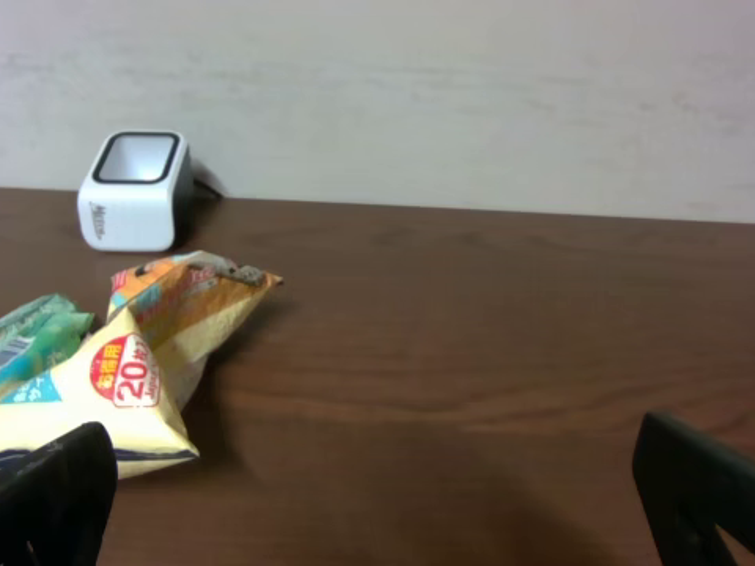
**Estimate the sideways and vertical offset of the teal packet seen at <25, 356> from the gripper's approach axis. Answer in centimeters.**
19.3 to the left and 8.7 down

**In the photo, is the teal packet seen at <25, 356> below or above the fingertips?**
Above.

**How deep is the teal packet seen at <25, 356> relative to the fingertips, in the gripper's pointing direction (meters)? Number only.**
0.170

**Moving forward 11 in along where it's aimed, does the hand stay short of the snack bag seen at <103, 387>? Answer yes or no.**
No.

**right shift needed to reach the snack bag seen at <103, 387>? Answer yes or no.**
No.

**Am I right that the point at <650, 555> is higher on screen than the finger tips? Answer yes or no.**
No.

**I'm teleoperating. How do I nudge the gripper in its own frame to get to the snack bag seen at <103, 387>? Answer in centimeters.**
11.9 to the left, 6.8 down and 11.5 forward

